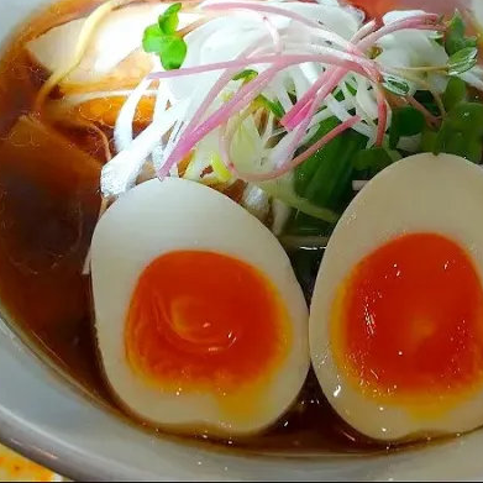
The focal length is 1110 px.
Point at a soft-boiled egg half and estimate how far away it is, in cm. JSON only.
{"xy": [421, 302], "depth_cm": 20.6}
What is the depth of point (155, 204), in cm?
22.3
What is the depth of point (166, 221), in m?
0.22
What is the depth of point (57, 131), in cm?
25.4
